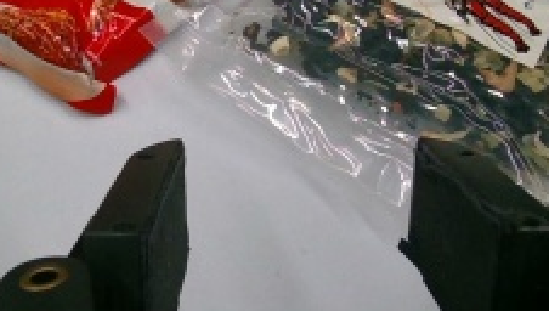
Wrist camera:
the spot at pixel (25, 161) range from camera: 216 mm
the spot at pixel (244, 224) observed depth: 207 mm
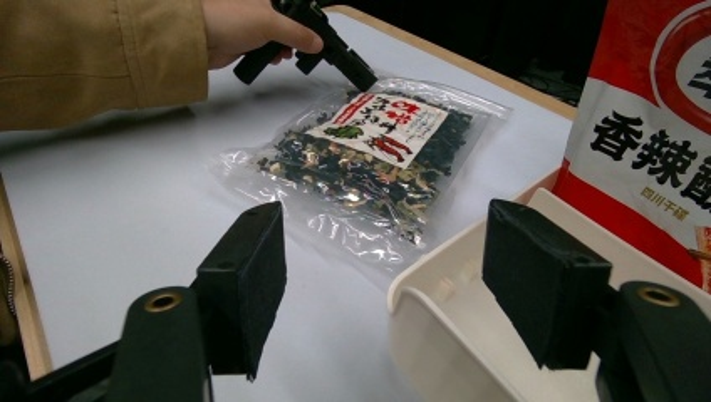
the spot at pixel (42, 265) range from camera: 251 mm
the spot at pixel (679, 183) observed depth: 196 mm
